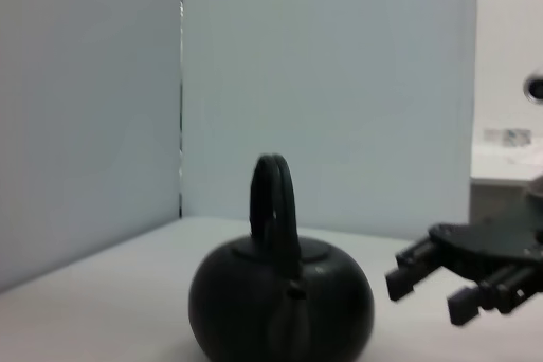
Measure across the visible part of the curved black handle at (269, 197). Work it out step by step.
Physical size ≈ 8.4 cm
Edge pixels: (265, 156), (279, 274)
Apparent size = √((279 − 265)² + (274 − 156)²) = 119 px
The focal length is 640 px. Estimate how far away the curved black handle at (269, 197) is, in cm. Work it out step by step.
Depth = focal length × physical size / apparent size = 640 × 8.4 / 119 = 45.2 cm
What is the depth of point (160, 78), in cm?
91.2
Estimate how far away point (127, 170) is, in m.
0.844
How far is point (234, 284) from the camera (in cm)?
43.3
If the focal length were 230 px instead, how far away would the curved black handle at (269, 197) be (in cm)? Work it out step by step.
Depth = focal length × physical size / apparent size = 230 × 8.4 / 119 = 16.2 cm
